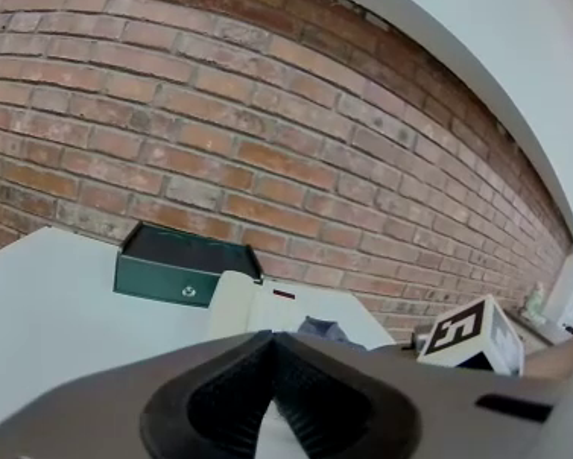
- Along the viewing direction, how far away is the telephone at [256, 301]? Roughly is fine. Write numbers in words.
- Thirty-four centimetres.
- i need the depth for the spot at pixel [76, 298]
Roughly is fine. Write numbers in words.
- Twenty-seven centimetres.
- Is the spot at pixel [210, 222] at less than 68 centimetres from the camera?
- Yes.
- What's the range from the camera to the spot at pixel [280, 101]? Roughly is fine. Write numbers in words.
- Forty-four centimetres.
